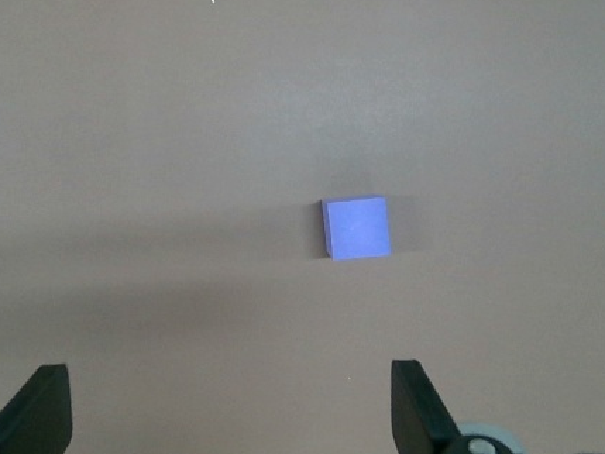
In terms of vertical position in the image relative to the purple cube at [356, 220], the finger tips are further down.
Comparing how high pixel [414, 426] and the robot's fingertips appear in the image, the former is lower.
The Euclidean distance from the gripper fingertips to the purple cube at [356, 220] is 41 centimeters.
